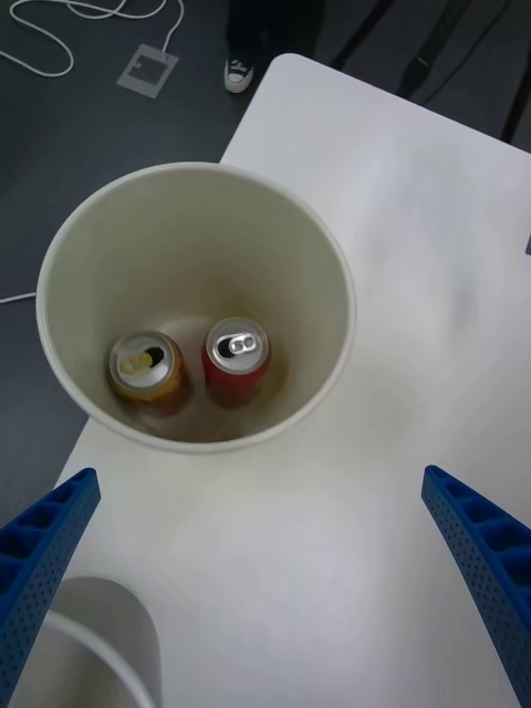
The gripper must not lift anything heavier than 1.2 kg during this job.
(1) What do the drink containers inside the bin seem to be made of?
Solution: They seem to be made of thin metal, probably aluminum.
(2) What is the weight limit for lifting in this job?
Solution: 1.2 kg
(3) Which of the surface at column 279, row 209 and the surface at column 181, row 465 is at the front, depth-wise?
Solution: surface at column 279, row 209
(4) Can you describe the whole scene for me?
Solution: A gripper with two blue fingers is held above a white table. A round white bin near the table's edge holds two opened drink cans, and part of another white container shows at the lower left. Beyond the table is a dark floor with a white cable and someone's shoe.
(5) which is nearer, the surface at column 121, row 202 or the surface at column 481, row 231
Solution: surface at column 121, row 202
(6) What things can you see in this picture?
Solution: I can see a white table, a white bin with two drink cans in it, part of another white container, two blue gripper fingers, a shoe, and some white cable on a dark floor.
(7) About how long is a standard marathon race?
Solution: About 42.2 kilometers
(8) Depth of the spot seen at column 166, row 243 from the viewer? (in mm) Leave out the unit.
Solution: 385
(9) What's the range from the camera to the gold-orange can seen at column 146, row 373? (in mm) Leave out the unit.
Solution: 367
